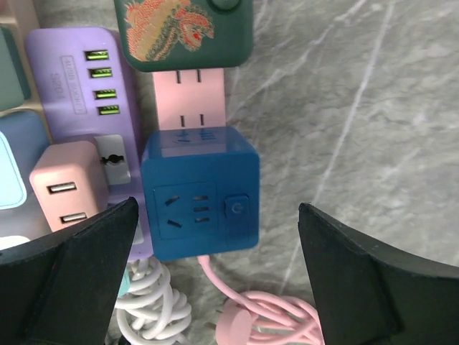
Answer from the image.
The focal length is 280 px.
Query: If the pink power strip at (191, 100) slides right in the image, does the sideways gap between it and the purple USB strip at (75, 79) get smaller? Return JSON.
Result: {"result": "no"}
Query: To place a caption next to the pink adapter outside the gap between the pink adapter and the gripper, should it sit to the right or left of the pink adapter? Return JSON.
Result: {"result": "left"}
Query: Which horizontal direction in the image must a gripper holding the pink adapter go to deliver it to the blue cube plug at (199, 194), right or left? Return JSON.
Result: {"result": "right"}
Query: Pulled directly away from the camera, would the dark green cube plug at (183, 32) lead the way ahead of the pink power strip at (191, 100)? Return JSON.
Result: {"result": "no"}
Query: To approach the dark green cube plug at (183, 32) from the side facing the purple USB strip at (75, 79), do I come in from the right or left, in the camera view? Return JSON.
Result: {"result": "left"}
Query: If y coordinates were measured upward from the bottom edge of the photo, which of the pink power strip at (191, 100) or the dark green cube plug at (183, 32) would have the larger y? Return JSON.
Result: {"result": "the dark green cube plug"}
